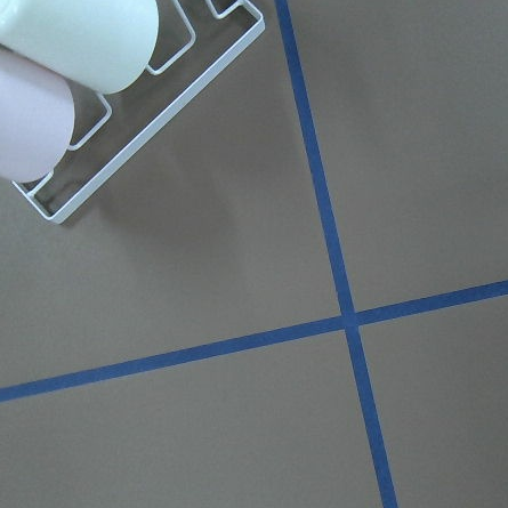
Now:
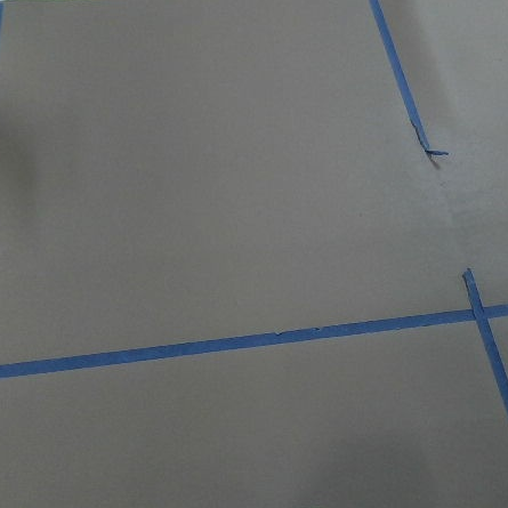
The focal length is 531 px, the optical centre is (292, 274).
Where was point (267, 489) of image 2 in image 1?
out of view
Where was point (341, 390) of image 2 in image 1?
out of view
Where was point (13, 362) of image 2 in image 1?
[406, 299]
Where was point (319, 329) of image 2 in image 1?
out of view
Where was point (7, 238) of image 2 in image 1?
[358, 164]
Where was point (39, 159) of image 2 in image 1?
[363, 63]
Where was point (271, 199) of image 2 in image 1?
out of view
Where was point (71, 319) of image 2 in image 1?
[451, 248]
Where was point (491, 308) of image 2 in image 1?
out of view
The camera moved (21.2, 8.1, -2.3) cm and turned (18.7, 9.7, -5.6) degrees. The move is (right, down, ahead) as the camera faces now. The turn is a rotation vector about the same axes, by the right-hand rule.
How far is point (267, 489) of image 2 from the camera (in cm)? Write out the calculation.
In image 1: out of view, so can't triangulate
Depth by eye ~ 36.0 cm
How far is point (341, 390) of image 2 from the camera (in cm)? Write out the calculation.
In image 1: out of view, so can't triangulate
Depth by eye ~ 39.5 cm
